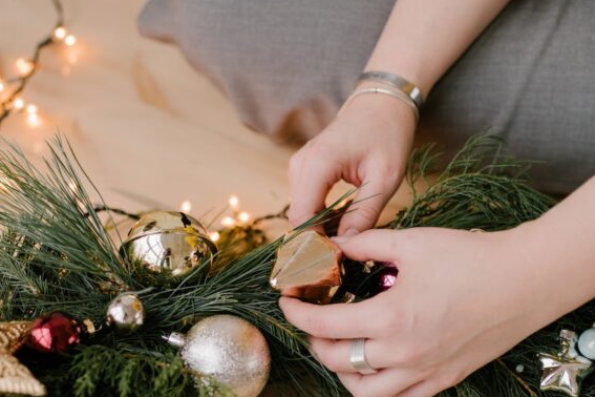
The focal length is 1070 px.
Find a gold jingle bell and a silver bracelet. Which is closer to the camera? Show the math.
Gold jingle bell: at (167, 247), depth ≈ 75.1 cm
Silver bracelet: at (389, 93), depth ≈ 86.0 cm
Comparison: 75.1 < 86.0
Answer: gold jingle bell
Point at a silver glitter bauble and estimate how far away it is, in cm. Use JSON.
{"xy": [227, 354], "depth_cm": 72.8}
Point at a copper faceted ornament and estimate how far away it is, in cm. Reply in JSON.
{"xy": [307, 268], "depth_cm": 73.4}
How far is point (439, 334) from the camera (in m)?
0.72
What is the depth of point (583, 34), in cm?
90.7
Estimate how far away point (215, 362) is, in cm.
72.7
